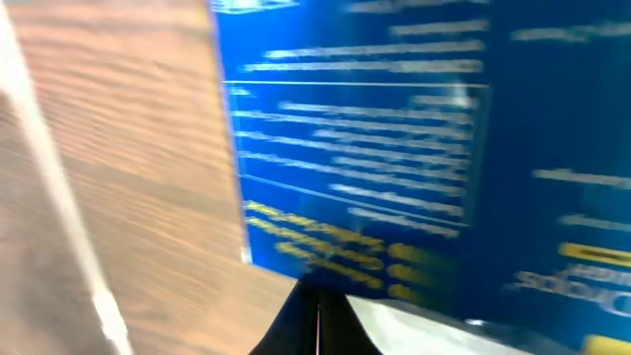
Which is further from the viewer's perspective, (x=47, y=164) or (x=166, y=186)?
(x=47, y=164)

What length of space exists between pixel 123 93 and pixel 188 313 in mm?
122

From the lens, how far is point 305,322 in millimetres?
67

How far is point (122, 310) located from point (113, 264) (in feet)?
0.132

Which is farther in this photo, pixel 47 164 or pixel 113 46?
pixel 47 164

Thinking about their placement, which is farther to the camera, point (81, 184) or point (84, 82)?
point (81, 184)

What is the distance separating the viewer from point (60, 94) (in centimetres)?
15.8

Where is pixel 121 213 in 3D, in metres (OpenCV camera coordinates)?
(-0.104, 0.020, 0.173)

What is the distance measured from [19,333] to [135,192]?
0.330 meters

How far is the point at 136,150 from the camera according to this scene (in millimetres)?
149

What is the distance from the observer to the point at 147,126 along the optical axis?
140mm

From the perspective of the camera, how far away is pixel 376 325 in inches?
4.95

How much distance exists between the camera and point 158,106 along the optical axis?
133mm

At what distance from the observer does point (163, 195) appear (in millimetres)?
153

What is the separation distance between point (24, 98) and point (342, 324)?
0.210 meters

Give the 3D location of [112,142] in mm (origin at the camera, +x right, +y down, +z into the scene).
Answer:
(-97, -16, 154)

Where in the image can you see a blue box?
(394, 128)

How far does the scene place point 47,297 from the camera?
10.51 inches
